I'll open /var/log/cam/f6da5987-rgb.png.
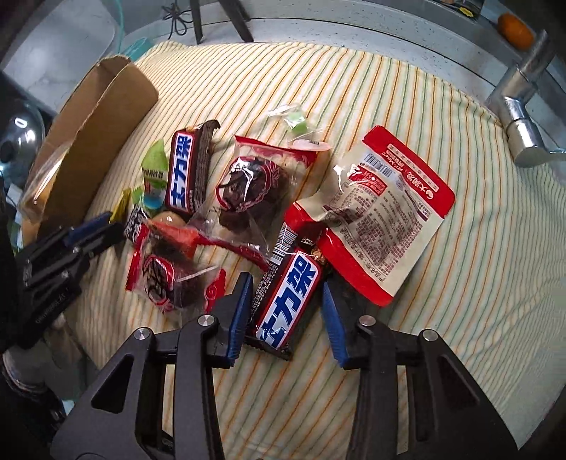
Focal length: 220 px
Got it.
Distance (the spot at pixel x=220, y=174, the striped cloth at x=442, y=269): 165 mm
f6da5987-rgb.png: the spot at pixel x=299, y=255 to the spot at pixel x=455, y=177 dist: 127 mm
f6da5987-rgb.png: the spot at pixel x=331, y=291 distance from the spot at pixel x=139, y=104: 245 mm
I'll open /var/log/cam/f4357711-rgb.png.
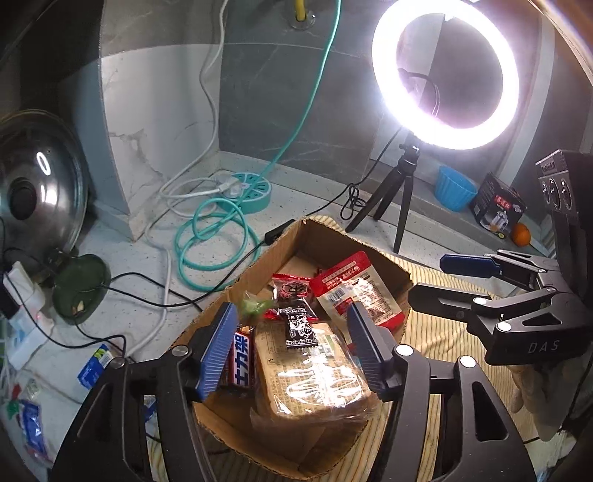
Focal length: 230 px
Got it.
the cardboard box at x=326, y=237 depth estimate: 302 mm
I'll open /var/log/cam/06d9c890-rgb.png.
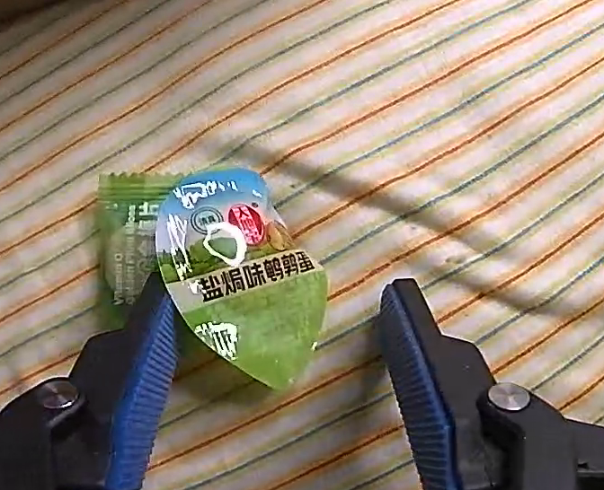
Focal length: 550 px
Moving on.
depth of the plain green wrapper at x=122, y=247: 133 mm
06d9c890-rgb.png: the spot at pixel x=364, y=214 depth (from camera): 137 mm
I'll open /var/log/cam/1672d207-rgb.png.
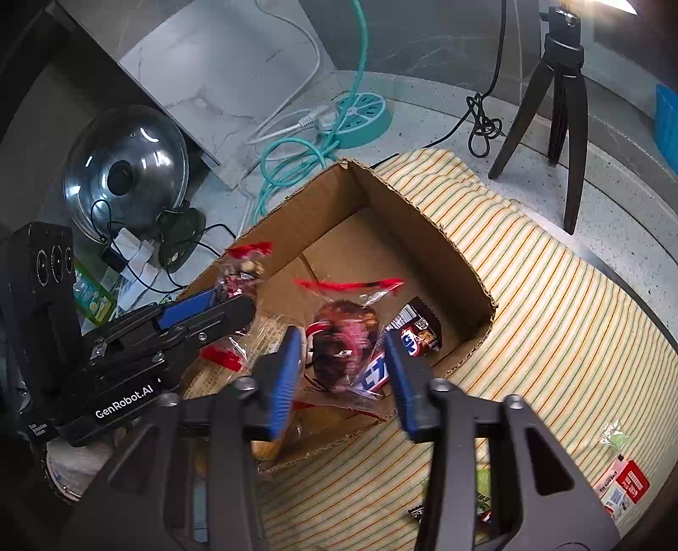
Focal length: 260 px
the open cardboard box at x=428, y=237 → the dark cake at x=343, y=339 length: 83 mm
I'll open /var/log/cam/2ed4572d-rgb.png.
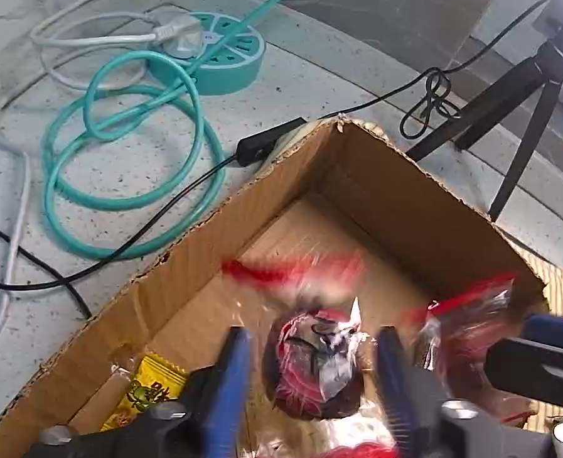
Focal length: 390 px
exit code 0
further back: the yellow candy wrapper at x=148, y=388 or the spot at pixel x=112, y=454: the yellow candy wrapper at x=148, y=388
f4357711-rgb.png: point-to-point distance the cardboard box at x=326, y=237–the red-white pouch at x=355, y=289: 85 mm
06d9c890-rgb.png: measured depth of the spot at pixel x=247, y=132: 142 mm
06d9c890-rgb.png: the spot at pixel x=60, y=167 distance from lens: 144 mm
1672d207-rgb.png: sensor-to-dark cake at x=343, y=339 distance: 141 mm
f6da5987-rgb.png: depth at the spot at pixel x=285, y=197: 130 mm
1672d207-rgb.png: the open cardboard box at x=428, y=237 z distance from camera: 162 mm
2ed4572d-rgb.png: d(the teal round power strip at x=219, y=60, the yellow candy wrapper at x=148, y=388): 281 mm
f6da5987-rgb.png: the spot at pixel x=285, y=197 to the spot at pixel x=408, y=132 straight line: 105 mm
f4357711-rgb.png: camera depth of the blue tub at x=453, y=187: 393 mm
